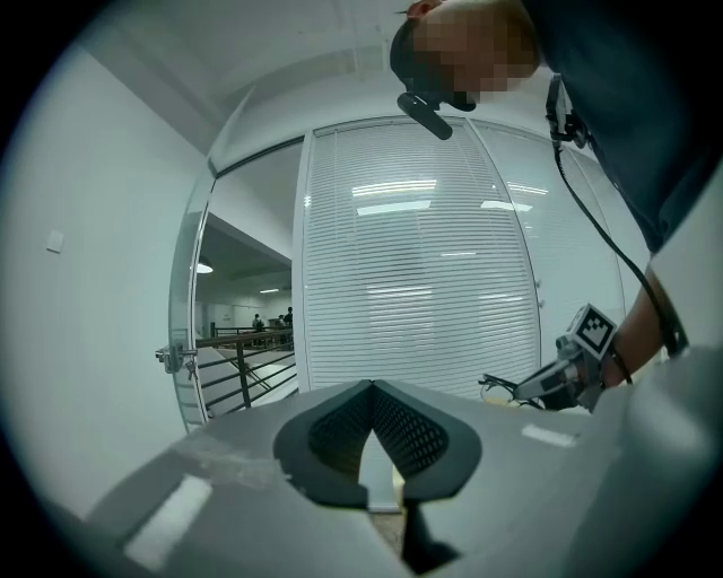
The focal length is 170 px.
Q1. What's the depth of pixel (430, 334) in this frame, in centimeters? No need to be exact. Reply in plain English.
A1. Looking through the camera, pixel (430, 334) is about 66 centimeters away.

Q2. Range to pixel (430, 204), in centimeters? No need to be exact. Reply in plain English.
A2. In camera coordinates, pixel (430, 204) has a depth of 74 centimeters.

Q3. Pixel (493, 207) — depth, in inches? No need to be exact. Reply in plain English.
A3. Pixel (493, 207) sits 27 inches from the camera.

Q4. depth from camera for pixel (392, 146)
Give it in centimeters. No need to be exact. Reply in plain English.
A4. In this image, the depth of pixel (392, 146) is roughly 81 centimeters.

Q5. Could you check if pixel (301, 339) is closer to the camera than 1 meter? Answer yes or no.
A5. Yes.

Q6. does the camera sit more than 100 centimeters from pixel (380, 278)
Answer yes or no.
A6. No.

